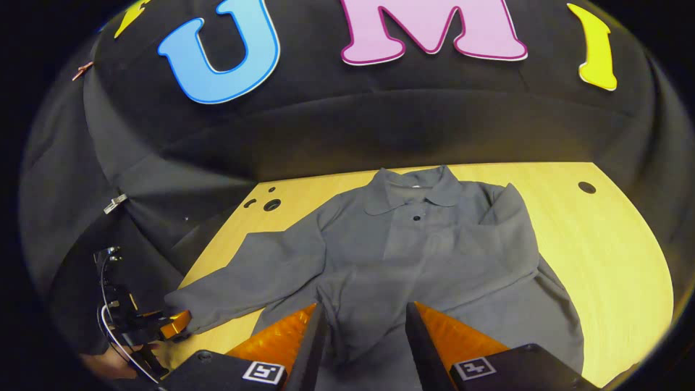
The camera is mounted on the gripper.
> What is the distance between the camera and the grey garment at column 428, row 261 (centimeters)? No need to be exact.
That's 31 cm.
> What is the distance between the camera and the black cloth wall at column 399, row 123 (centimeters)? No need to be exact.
That's 48 cm.
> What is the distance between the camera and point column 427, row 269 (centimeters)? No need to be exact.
That's 29 cm.
